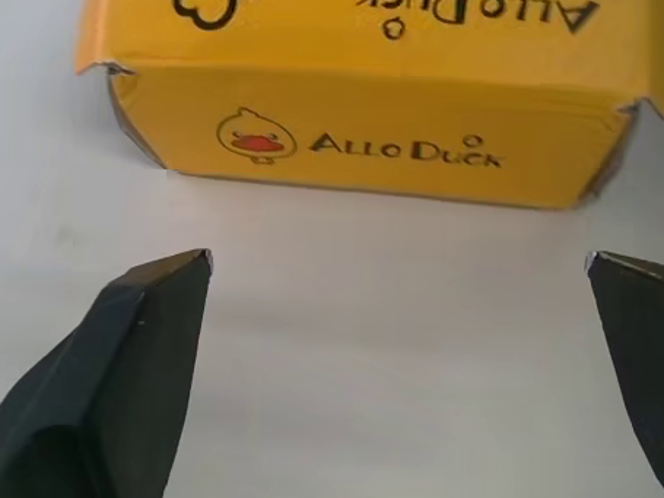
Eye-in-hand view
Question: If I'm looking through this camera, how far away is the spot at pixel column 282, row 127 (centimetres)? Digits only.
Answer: 19.0

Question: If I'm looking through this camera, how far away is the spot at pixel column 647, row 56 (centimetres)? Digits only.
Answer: 15.2

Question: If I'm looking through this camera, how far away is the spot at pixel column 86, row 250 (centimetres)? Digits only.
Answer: 22.0

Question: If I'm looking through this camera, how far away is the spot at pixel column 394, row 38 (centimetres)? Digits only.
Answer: 15.9

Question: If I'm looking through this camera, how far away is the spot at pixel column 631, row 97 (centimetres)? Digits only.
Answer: 15.0

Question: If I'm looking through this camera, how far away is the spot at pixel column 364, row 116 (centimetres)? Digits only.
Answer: 17.6

